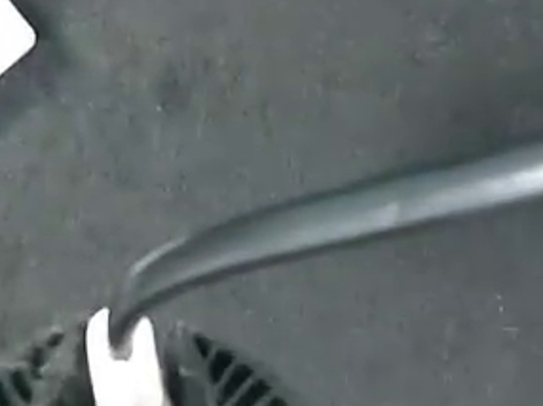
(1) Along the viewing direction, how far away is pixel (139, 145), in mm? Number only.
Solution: 232
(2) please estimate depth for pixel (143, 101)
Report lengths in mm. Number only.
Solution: 233
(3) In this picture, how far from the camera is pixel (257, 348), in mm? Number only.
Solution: 227
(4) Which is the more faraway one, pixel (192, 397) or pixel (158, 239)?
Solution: pixel (158, 239)
